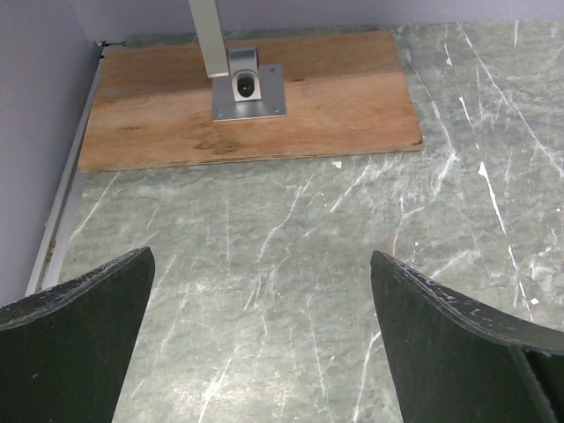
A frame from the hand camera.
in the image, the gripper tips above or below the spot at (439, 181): Below
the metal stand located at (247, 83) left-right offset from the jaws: Left by 1.3 inches
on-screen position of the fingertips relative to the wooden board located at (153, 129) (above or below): Below
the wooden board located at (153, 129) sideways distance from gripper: Left by 6.3 inches
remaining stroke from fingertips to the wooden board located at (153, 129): 12.7 inches
